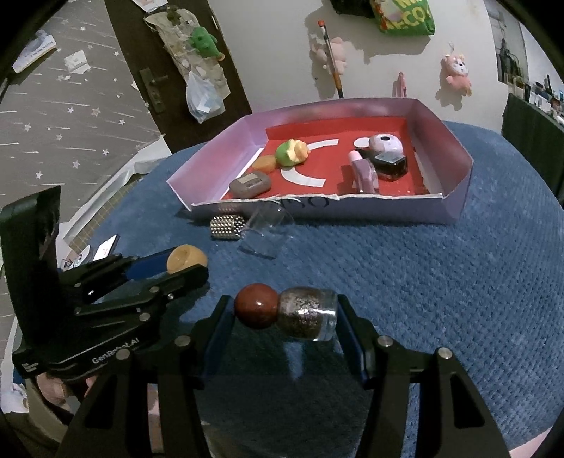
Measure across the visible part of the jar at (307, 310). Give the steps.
Real size ~ 2.8 cm
Endpoints: (305, 339), (309, 287)
Apparent size = sqrt((309 - 305)**2 + (339 - 287)**2) = 52 px
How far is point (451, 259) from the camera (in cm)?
13.9
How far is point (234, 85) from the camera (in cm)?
116.6
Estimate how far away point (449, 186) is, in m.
0.167
